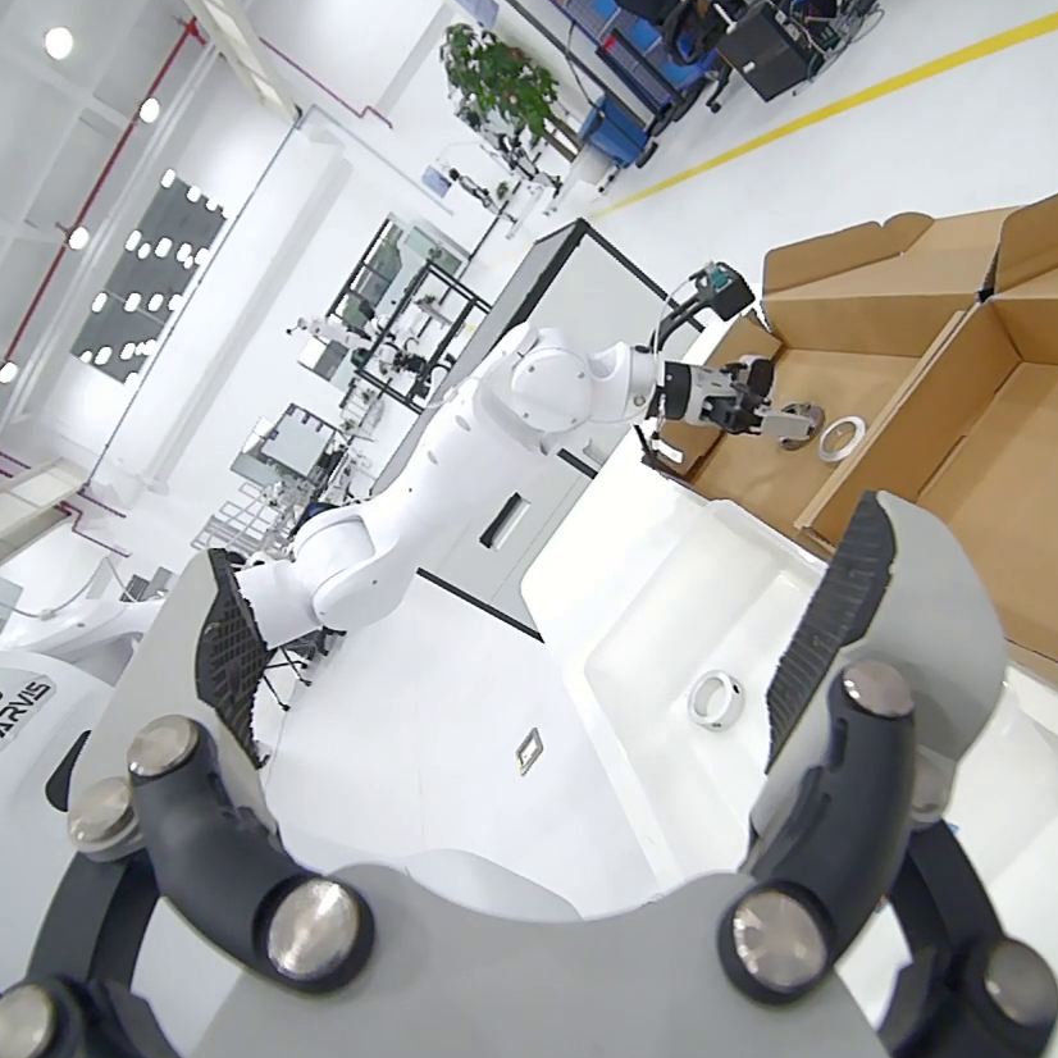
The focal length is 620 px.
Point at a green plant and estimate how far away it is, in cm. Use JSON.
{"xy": [496, 80], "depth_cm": 490.6}
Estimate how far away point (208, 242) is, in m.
5.268
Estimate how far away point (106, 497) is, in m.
5.828
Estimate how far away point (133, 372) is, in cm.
553.1
